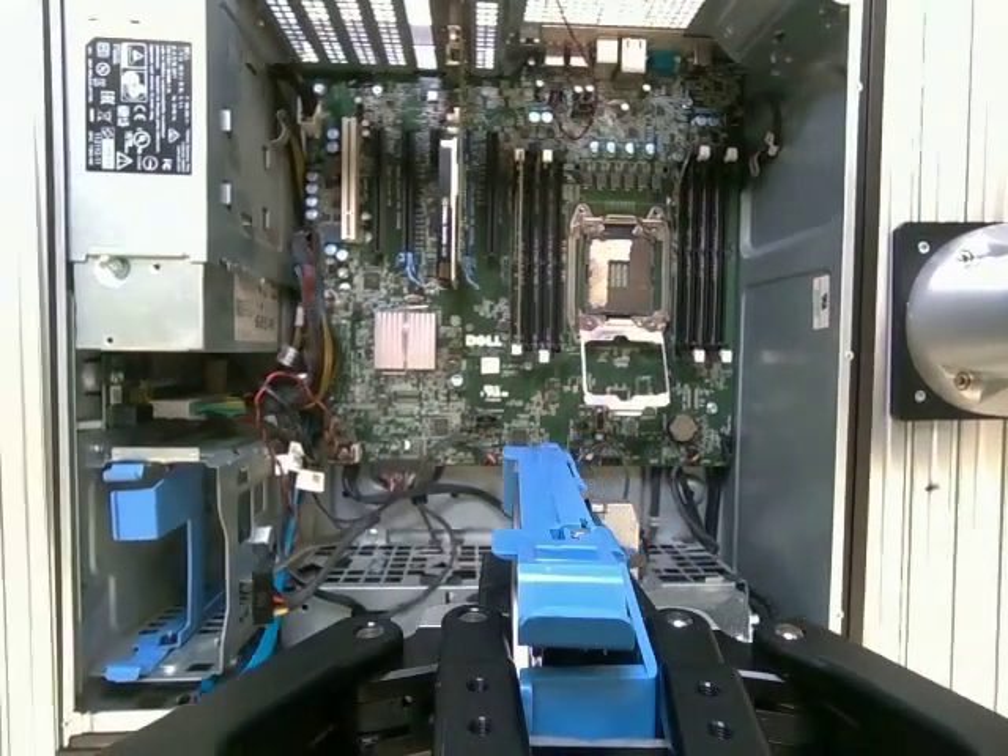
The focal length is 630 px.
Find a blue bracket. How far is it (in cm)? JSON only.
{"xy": [578, 605], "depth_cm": 10.3}
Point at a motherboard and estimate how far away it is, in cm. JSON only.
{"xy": [523, 235], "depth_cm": 46.5}
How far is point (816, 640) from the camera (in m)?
0.106
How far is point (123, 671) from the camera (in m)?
0.317
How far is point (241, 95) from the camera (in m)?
0.351
